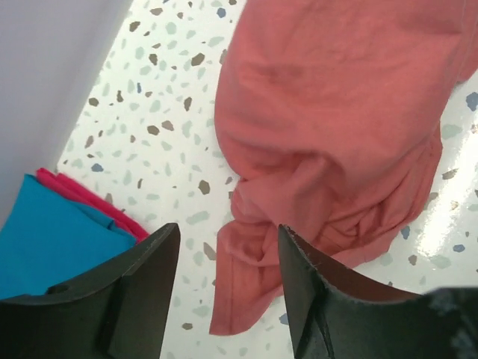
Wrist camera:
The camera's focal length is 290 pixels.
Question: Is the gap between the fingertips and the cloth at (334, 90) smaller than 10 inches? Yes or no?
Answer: Yes.

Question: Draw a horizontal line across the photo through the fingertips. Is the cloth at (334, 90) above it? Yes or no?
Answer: Yes.

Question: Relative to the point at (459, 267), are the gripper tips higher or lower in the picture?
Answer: Higher.

